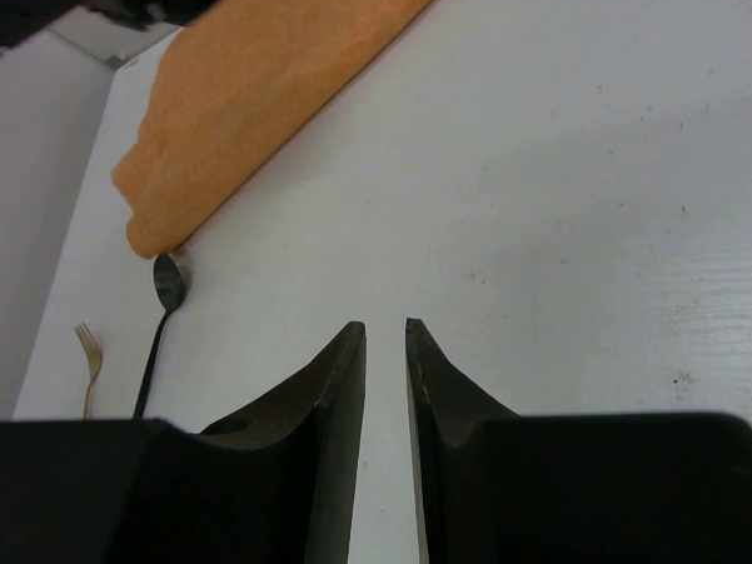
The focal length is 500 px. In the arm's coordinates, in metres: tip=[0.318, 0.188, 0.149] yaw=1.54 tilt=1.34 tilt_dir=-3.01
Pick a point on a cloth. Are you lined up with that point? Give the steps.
Cloth: at (293, 31)
Spot straight below the gripper: (539, 390)
Offset right in the picture ≈ -0.173 m
Offset up in the picture ≈ 0.332 m
Picture right, in the arm's axes = (cos(yaw), sin(yaw)) = (cos(1.54), sin(1.54)) = (0.031, 1.000)
Picture up, in the arm's axes = (-sin(yaw), cos(yaw)) = (-1.000, 0.031)
Move = offset right * picture right + offset up * picture up = -0.173 * (0.031, 1.000) + 0.332 * (-1.000, 0.031) = (-0.337, -0.163) m
Target = tip + move = (0.318, 0.188) + (-0.337, -0.163) = (-0.019, 0.025) m
Distance to move = sqrt((-0.337)^2 + (-0.163)^2) = 0.374 m
Lined up (within 0.02 m)? 0.374 >= 0.02, so no
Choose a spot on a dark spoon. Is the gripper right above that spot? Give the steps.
Dark spoon: at (170, 289)
Spot straight below the gripper: (539, 390)
Offset right in the picture ≈ -0.316 m
Offset up in the picture ≈ 0.120 m
Picture right, in the arm's axes = (cos(yaw), sin(yaw)) = (cos(1.54), sin(1.54)) = (0.031, 1.000)
Picture up, in the arm's axes = (-sin(yaw), cos(yaw)) = (-1.000, 0.031)
Move = offset right * picture right + offset up * picture up = -0.316 * (0.031, 1.000) + 0.120 * (-1.000, 0.031) = (-0.130, -0.312) m
Target = tip + move = (0.318, 0.188) + (-0.130, -0.312) = (0.188, -0.124) m
Distance to move = sqrt((-0.130)^2 + (-0.312)^2) = 0.338 m
Lined up (within 0.02 m)? 0.338 >= 0.02, so no
